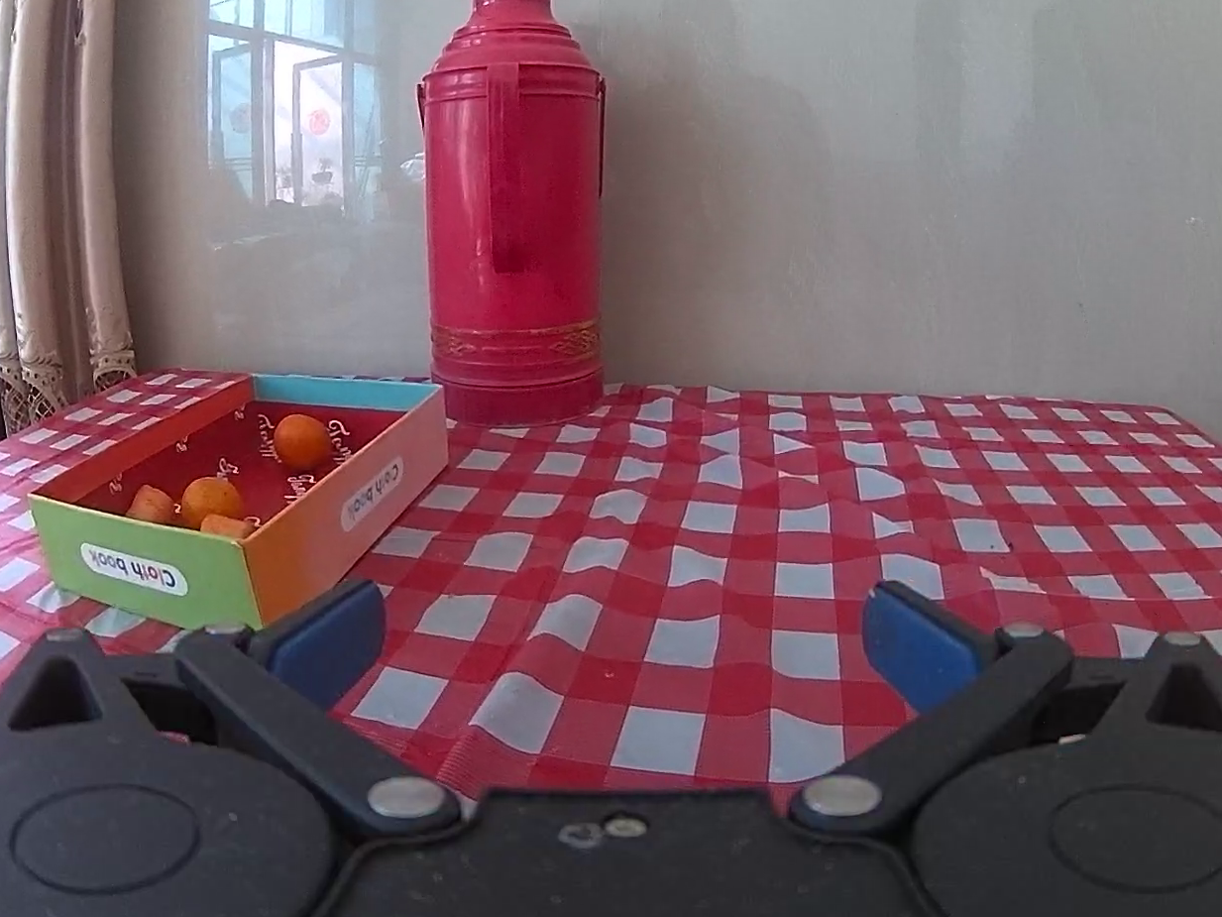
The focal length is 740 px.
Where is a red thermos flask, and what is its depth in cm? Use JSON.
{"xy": [509, 98], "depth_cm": 47.7}
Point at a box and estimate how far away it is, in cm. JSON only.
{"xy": [185, 577], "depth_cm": 28.4}
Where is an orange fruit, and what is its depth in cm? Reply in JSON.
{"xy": [212, 497], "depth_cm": 37.0}
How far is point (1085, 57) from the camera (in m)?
0.557
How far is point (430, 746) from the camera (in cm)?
24.7
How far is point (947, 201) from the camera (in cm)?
62.6
